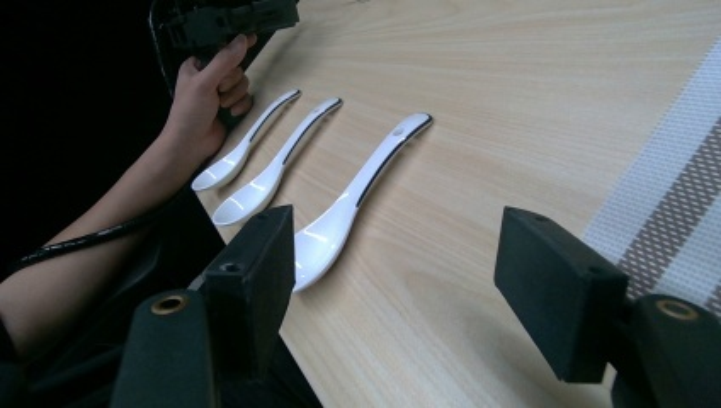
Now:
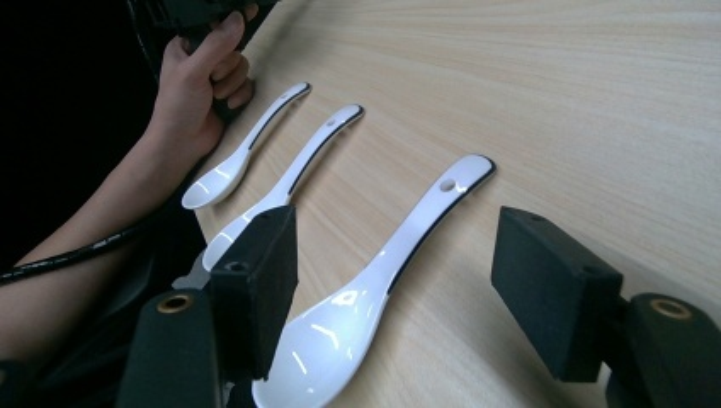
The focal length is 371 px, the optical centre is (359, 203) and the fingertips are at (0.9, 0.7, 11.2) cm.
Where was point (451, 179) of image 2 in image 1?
[400, 129]
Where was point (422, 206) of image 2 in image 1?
[379, 150]
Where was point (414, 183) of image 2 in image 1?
[377, 140]
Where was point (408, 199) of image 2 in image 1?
[371, 150]
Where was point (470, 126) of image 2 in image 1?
[416, 98]
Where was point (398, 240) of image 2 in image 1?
[362, 172]
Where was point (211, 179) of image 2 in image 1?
[217, 167]
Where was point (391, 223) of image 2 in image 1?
[357, 167]
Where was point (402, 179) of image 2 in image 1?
[369, 140]
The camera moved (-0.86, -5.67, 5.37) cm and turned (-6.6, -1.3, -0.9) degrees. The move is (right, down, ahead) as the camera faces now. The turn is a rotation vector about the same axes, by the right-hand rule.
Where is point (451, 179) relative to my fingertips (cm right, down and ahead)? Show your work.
Same point in image 1: (400, 129)
Lens distortion: small
Without the rotation = (400, 129) rotated by (6.6, 1.3, 0.9) degrees = (411, 84)
Disparity in y = 84 - 179 = -95 px
Pixels from centre = 84 - 203 = -119 px
Depth = (focal length * move down - pixels from centre * move ahead) / disparity = (371 * (-5.67) - (-119) * 5.37) / (-95) = (-2103.57 - (-639.03)) / (-95) = -1464.54 / (-95) = 15.4 cm
Right of the camera = (x - centre x) * depth / focal length = (451 - 359) * 15.4 / 371 = 3.8 cm
Down from the camera = (y - centre y) * depth / focal length = (179 - 203) * 15.4 / 371 = -1.0 cm
From the fingertips = (right, down, depth) - fingertips = (3.8, -1.0, 15.4) - (0.9, 0.7, 11.2) = (2.9, -1.7, 4.2) cm
If I closed now, would that point be between the fingertips? no
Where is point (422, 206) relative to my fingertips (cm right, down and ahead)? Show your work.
Same point in image 1: (379, 150)
Lens distortion: small
Without the rotation = (379, 150) rotated by (6.6, 1.3, 0.9) degrees = (389, 106)
Disparity in y = 106 - 206 = -100 px
Pixels from centre = 106 - 203 = -97 px
Depth = (focal length * move down - pixels from centre * move ahead) / disparity = (371 * (-5.67) - (-97) * 5.37) / (-100) = (-2103.57 - (-520.89)) / (-100) = -1582.68 / (-100) = 15.8 cm
Right of the camera = (x - centre x) * depth / focal length = (422 - 359) * 15.8 / 371 = 2.7 cm
Down from the camera = (y - centre y) * depth / focal length = (206 - 203) * 15.8 / 371 = 0.1 cm
From the fingertips = (right, down, depth) - fingertips = (2.7, 0.1, 15.8) - (0.9, 0.7, 11.2) = (1.8, -0.6, 4.6) cm
If I closed now, would that point be between the fingertips? no
